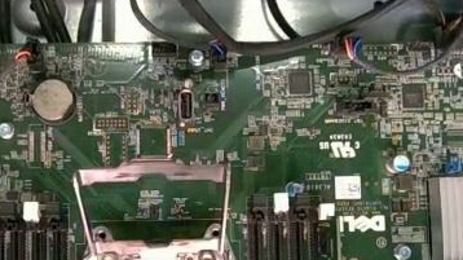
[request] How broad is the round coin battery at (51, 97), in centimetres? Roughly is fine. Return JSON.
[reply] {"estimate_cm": 2}
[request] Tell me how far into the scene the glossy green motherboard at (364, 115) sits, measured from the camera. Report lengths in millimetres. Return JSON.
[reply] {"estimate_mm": 259}
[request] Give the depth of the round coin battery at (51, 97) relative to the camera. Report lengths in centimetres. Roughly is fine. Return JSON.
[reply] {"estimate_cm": 25}
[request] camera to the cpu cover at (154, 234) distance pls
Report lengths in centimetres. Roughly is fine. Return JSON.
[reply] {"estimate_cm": 25}
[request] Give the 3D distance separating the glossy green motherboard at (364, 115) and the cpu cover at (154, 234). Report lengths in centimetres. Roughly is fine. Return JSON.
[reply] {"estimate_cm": 12}
